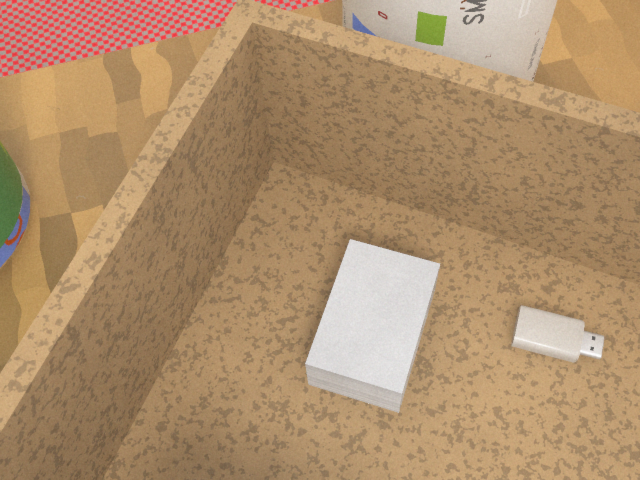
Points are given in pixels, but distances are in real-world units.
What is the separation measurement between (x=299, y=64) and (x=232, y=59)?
2.3cm

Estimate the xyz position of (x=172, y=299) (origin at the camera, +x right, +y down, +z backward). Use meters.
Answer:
(-0.046, 0.018, -0.249)

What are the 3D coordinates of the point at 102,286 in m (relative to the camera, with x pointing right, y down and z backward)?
(-0.055, 0.012, -0.202)

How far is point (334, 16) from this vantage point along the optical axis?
33.8 cm

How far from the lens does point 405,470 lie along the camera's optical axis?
243 mm

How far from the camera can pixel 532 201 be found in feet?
0.83

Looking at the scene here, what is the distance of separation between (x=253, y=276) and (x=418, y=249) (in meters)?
0.06

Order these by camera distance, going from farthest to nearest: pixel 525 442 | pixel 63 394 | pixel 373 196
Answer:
pixel 373 196, pixel 525 442, pixel 63 394

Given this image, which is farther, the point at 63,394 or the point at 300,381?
the point at 300,381

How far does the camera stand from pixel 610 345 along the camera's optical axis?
25.9cm

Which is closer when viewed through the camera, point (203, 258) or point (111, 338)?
point (111, 338)

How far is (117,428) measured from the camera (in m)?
0.24

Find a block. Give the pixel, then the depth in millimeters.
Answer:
(372, 325), 245 millimeters

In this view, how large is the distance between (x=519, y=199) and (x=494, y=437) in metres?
0.07

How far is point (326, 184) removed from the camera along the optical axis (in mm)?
293

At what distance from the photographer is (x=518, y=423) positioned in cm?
24.8

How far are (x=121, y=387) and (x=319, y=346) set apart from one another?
5.9 centimetres

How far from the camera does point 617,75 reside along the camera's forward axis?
0.32 meters
